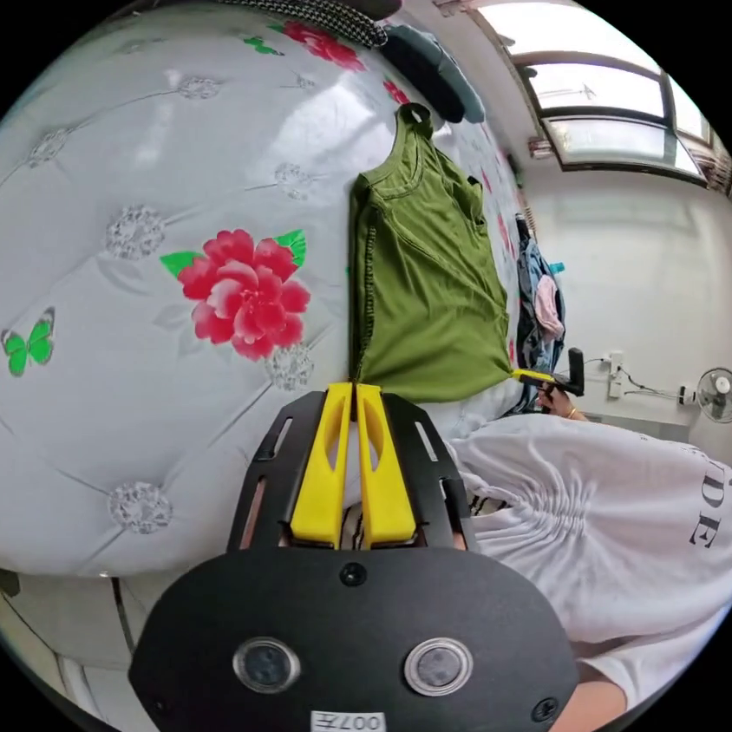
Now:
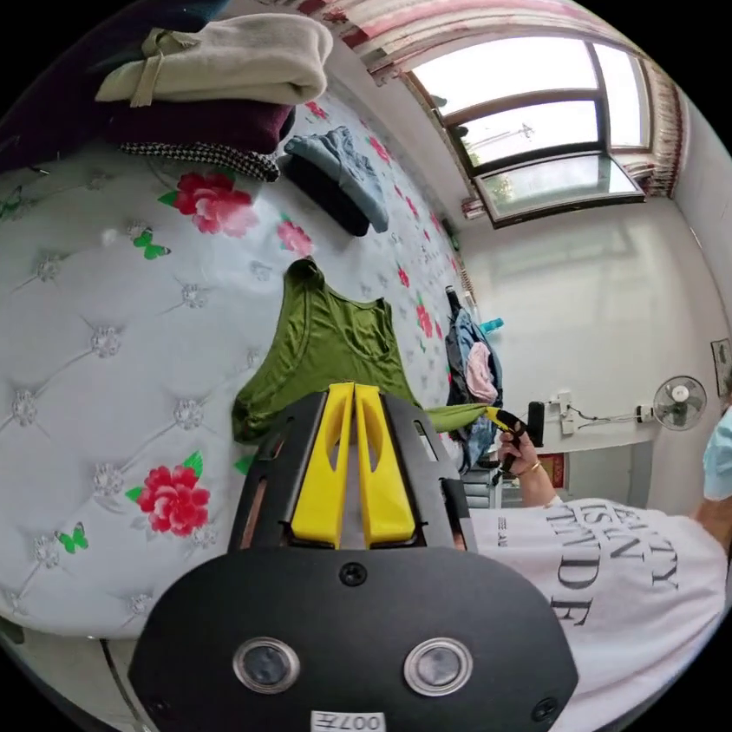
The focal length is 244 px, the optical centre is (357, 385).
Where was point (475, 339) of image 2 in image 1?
[543, 272]
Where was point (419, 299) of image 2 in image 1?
[499, 210]
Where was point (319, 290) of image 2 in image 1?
[431, 144]
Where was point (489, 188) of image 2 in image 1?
[557, 132]
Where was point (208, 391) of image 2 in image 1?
[326, 173]
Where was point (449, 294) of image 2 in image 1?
[518, 222]
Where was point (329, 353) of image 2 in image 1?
[442, 204]
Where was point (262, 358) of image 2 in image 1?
[384, 172]
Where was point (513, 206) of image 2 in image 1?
[581, 154]
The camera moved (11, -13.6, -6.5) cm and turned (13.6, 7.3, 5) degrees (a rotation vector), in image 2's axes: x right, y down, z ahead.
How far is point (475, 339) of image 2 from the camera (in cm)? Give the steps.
Same point in image 1: (543, 272)
Lens distortion: too large to triangulate
Estimated depth ~ 119.8 cm
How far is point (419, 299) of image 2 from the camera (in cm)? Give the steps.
Same point in image 1: (499, 210)
Lens distortion: too large to triangulate
Estimated depth ~ 84.4 cm
